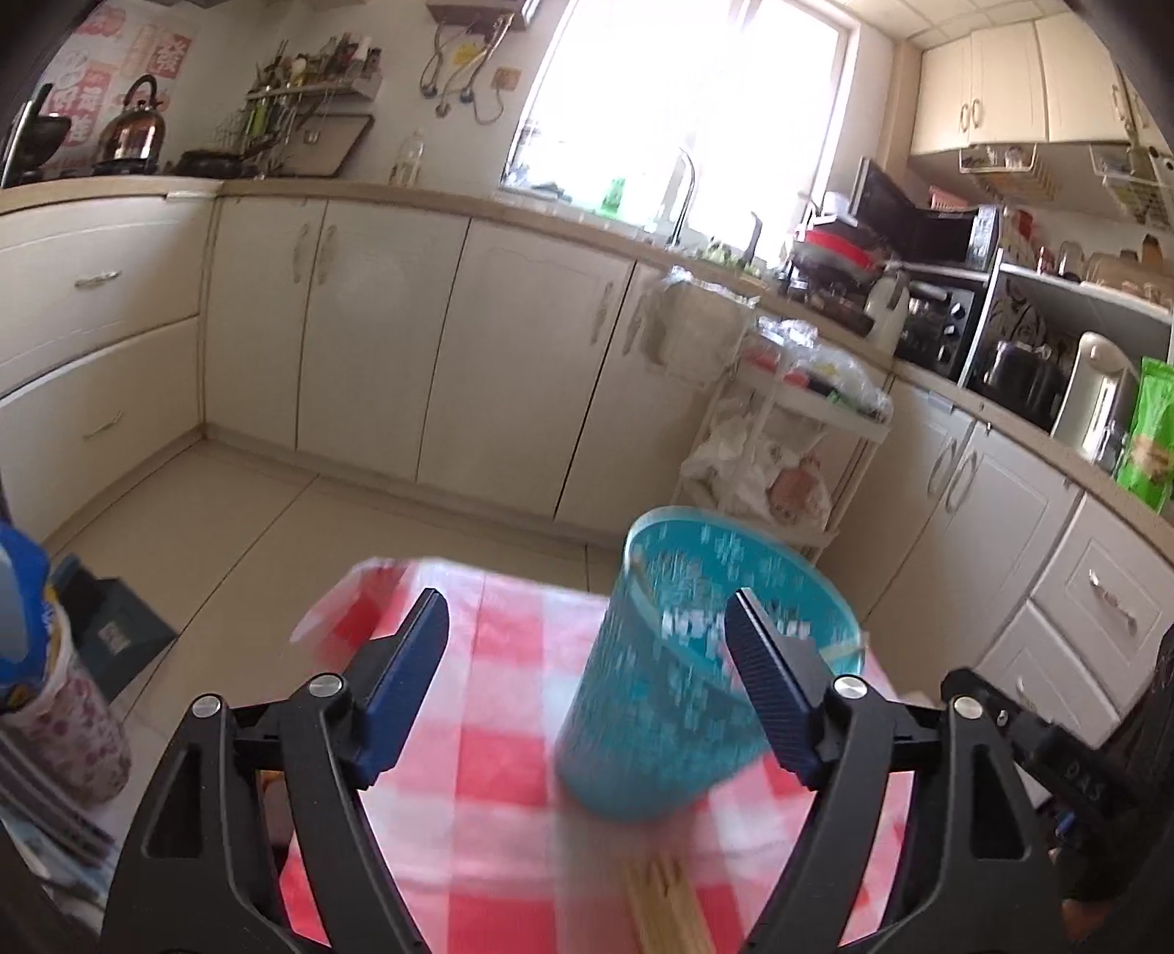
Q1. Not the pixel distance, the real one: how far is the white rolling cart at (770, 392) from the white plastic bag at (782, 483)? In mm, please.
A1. roughly 348 mm

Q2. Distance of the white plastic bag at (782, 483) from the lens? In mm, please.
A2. roughly 1017 mm

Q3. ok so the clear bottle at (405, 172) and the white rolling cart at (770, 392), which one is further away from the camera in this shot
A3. the clear bottle

